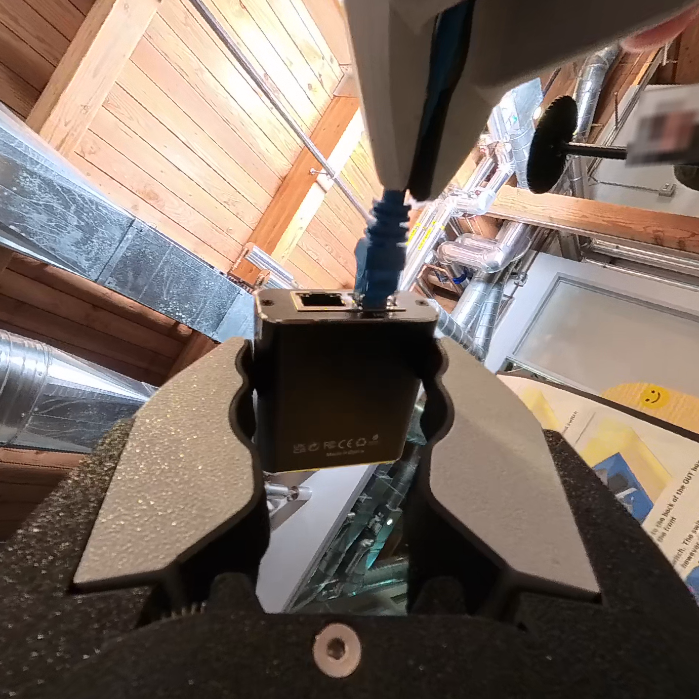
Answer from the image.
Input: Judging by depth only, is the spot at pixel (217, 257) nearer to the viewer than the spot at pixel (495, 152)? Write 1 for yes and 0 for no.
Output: 1
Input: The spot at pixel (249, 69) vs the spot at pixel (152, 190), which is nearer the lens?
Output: The spot at pixel (249, 69)
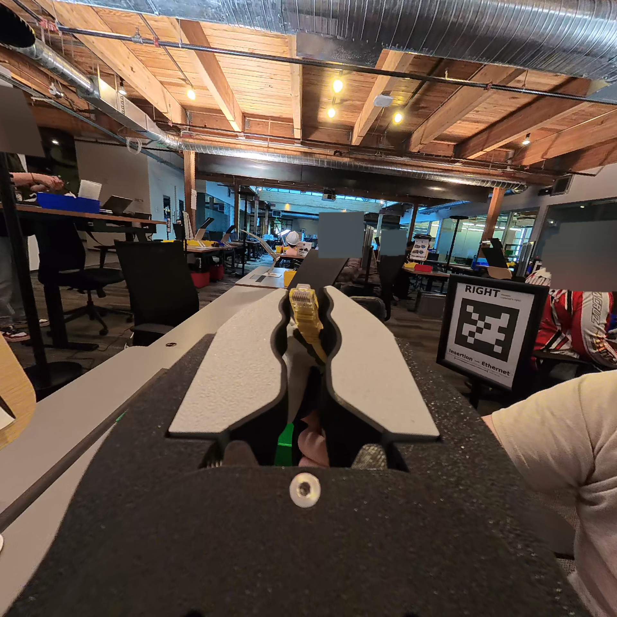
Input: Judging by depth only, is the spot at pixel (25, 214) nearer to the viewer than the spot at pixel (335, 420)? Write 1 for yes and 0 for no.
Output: 0
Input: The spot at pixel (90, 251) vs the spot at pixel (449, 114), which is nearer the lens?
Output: The spot at pixel (449, 114)
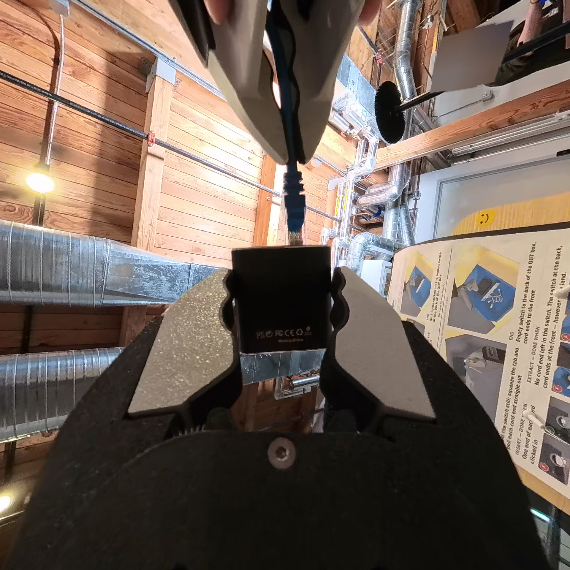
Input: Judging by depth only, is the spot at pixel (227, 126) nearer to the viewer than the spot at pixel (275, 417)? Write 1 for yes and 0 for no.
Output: 1
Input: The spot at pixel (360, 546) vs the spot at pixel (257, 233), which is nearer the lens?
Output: The spot at pixel (360, 546)
